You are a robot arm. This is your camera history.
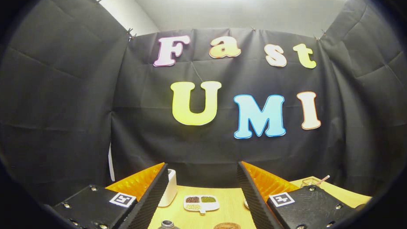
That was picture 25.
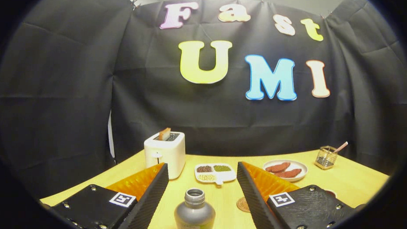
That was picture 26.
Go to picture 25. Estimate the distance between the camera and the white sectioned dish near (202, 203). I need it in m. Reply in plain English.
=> It's 0.524 m away.
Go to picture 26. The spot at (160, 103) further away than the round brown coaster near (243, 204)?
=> Yep
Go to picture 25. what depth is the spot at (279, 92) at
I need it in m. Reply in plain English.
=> Looks like 0.841 m.
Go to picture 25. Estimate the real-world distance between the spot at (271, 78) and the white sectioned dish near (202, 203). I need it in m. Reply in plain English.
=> ~0.937 m
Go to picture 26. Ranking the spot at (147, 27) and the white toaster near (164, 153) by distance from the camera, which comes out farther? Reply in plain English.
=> The spot at (147, 27) lies farther out.
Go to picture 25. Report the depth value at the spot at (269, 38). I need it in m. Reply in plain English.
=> The camera is 0.960 m from the spot at (269, 38).
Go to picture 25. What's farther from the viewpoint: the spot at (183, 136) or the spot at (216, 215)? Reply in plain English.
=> I'd go with the spot at (183, 136).
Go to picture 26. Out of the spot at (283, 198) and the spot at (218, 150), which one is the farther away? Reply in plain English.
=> The spot at (218, 150) sits farther back.
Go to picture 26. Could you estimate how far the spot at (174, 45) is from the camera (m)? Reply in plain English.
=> 0.766 m.
